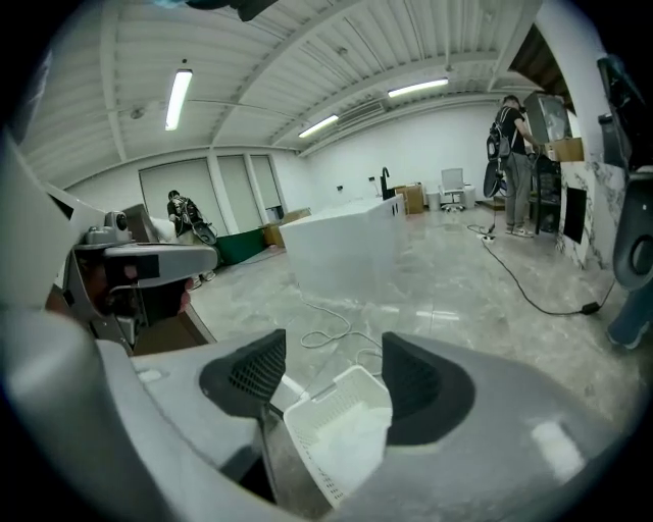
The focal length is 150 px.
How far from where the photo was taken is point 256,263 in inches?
101.72

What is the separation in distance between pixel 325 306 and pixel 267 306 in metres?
0.519

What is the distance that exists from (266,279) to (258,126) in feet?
12.178

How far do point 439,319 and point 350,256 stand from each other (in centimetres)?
59.0

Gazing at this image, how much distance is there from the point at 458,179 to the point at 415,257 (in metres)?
2.601

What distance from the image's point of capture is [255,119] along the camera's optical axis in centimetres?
257.0

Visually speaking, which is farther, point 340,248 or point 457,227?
point 457,227

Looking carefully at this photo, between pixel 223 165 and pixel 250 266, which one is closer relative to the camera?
pixel 250 266

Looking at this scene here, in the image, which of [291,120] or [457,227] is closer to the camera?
[457,227]

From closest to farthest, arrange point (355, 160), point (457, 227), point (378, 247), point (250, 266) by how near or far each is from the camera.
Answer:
point (378, 247) < point (457, 227) < point (250, 266) < point (355, 160)

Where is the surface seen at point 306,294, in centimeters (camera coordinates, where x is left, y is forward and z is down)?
(18.7, 125.4, 31.4)

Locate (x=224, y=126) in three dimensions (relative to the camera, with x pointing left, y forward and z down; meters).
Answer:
(2.050, 2.170, -2.550)

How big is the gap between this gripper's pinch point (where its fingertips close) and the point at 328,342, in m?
0.742

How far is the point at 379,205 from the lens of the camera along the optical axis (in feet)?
3.005

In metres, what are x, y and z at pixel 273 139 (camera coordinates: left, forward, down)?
(1.560, 3.637, -3.313)

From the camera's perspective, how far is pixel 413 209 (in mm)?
3373

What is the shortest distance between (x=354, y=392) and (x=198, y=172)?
14.676ft

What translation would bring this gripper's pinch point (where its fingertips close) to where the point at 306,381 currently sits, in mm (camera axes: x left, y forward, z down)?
(88, 440, 477)

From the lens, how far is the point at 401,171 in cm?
373.9

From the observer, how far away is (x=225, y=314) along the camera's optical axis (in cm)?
120.7

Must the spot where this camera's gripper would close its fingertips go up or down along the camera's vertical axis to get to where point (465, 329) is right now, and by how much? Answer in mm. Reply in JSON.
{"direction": "down", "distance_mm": 295}

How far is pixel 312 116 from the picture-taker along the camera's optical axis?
9.519 ft

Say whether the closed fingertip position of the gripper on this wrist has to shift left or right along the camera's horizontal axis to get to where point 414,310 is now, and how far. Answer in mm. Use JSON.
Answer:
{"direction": "right", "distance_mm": 487}

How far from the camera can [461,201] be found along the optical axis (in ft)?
9.112

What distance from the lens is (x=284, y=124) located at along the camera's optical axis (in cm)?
319.6

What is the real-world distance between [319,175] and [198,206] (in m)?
3.935

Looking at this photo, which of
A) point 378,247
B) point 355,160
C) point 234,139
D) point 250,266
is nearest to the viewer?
point 378,247
